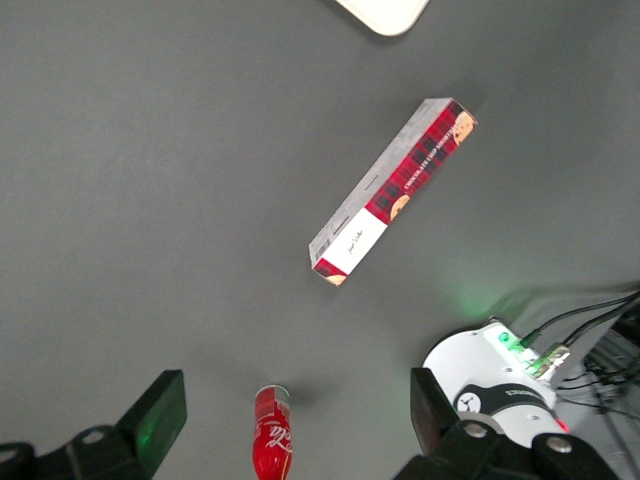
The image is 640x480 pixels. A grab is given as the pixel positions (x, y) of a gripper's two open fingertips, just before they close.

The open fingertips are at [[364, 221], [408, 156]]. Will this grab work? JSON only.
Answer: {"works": false, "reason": "too_narrow"}

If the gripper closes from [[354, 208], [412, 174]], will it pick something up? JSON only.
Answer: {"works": false, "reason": "too_narrow"}

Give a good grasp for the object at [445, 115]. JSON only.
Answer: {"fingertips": [[363, 166], [403, 214]]}

